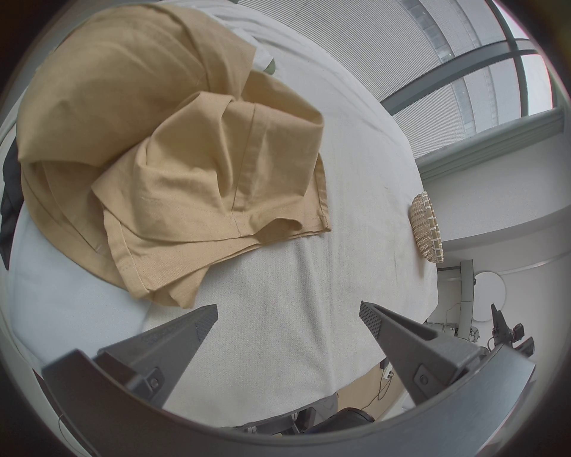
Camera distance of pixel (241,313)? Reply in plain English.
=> It's roughly 13.7 cm from the lens.
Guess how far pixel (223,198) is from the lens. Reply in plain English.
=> It's 12.7 cm away.
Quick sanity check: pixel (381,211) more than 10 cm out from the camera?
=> Yep
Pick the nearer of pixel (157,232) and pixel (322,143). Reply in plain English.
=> Pixel (157,232) is nearer the lens.
